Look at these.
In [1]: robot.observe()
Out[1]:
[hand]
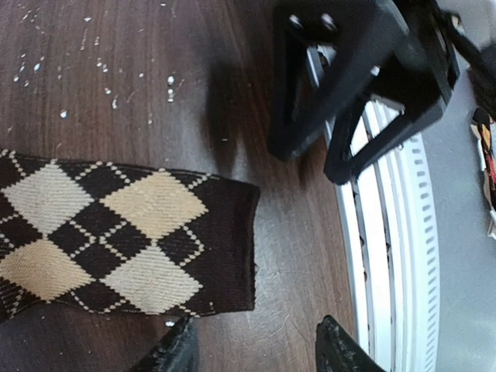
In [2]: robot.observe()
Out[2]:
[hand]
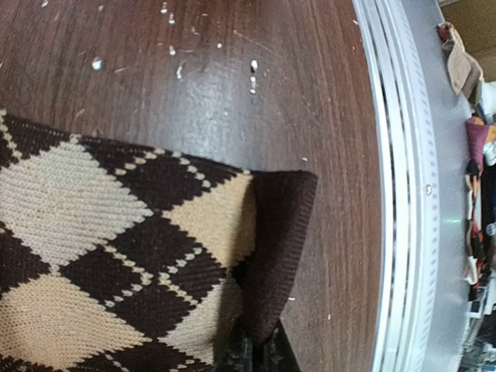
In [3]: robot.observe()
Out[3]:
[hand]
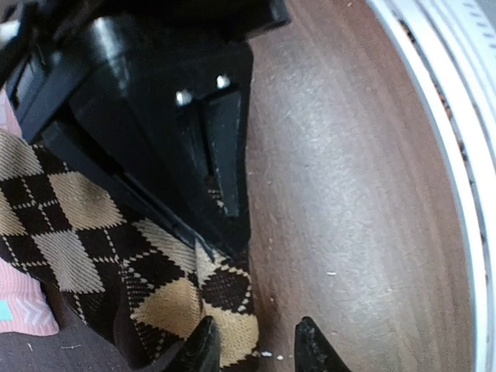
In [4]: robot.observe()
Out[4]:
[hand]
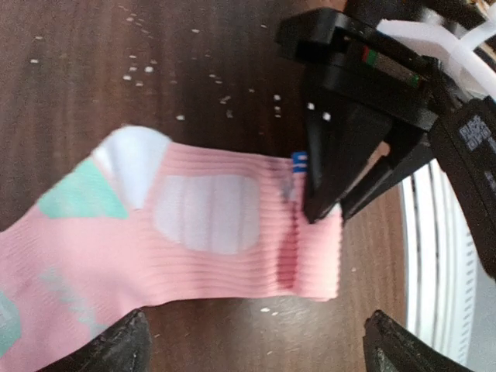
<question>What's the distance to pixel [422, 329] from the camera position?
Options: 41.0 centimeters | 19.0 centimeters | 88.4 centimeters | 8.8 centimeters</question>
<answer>19.0 centimeters</answer>
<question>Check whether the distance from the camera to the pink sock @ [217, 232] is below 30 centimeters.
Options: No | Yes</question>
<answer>Yes</answer>
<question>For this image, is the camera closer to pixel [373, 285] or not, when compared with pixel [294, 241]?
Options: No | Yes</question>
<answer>No</answer>
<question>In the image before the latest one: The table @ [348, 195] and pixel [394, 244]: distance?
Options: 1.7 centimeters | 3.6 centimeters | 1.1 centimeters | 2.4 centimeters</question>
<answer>3.6 centimeters</answer>
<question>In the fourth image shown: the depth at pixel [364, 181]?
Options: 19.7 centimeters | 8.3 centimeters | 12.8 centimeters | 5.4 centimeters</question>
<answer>12.8 centimeters</answer>
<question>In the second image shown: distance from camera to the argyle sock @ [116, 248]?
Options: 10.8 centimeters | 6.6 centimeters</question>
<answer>6.6 centimeters</answer>
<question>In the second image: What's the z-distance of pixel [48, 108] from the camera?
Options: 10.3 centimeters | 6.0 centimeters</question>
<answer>6.0 centimeters</answer>
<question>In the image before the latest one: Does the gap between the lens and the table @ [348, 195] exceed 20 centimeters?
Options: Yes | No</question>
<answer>No</answer>
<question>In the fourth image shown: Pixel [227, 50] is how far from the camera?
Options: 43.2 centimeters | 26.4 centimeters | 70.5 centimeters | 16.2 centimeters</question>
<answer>16.2 centimeters</answer>
